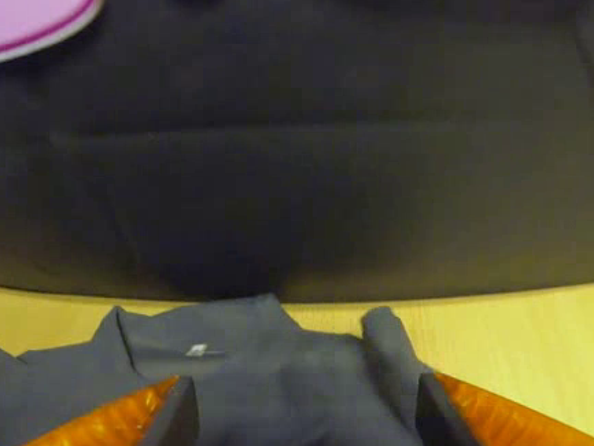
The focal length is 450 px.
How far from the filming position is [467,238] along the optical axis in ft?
1.042

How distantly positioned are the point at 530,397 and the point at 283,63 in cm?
33.1

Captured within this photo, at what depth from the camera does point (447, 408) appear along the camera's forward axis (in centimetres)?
11.6

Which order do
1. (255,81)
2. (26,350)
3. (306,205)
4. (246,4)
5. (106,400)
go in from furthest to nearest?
1. (26,350)
2. (106,400)
3. (306,205)
4. (255,81)
5. (246,4)

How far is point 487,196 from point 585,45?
13.2cm

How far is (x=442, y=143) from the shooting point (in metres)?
0.241

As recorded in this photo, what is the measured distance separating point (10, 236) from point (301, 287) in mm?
275

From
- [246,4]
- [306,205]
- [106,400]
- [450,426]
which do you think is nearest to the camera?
[450,426]

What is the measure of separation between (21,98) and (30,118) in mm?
17

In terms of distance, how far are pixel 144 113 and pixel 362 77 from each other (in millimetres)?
120

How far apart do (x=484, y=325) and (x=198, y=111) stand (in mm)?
325

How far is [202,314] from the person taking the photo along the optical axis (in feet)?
1.374

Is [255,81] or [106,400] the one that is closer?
[255,81]

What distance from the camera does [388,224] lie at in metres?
0.305

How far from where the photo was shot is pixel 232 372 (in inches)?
14.11

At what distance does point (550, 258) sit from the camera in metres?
0.340

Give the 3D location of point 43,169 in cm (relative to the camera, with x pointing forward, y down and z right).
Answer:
(26.4, -3.9, -17.5)

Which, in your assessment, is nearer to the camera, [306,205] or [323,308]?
[306,205]

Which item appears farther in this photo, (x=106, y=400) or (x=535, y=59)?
(x=106, y=400)

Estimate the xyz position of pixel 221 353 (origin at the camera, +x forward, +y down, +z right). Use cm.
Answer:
(37.7, 13.4, -6.7)

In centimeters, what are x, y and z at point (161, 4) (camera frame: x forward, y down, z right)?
(17.2, -11.3, -6.3)

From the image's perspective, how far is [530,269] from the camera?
0.357m

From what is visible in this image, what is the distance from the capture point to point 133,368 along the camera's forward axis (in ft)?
1.212
